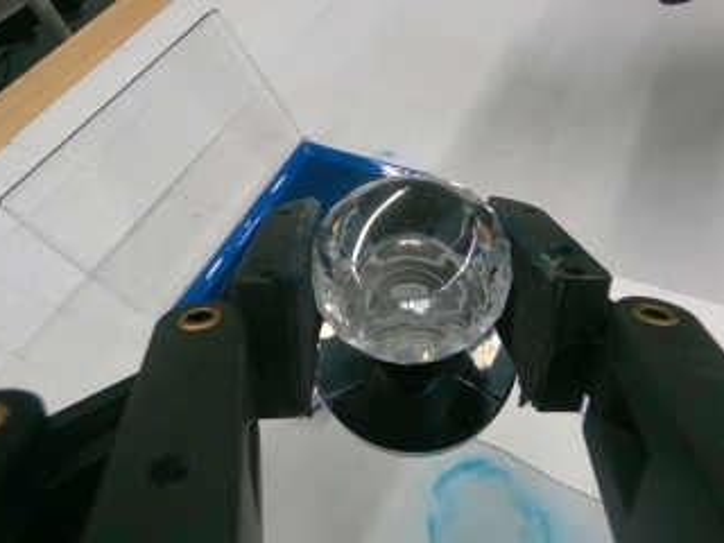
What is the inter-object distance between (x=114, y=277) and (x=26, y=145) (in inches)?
7.39

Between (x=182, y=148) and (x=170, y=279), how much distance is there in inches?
2.81

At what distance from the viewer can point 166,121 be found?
0.783ft

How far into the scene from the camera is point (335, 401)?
108 mm

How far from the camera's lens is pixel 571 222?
0.255 meters

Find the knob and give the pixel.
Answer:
(412,272)

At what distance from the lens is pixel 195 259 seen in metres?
0.277

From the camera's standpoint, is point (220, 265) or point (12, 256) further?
point (12, 256)

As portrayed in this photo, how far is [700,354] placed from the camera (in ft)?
0.217

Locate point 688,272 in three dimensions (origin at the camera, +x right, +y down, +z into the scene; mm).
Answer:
(158, 0, 230)

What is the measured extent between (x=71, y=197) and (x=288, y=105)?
0.173 metres

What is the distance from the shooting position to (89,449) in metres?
0.068

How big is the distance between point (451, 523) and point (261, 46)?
358 millimetres

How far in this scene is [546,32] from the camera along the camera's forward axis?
35.0cm

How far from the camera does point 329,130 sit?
1.057 feet

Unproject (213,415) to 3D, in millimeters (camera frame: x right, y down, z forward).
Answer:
(-18, 17, 59)

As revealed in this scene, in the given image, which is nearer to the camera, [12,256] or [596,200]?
[596,200]

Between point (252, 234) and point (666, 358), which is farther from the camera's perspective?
point (252, 234)
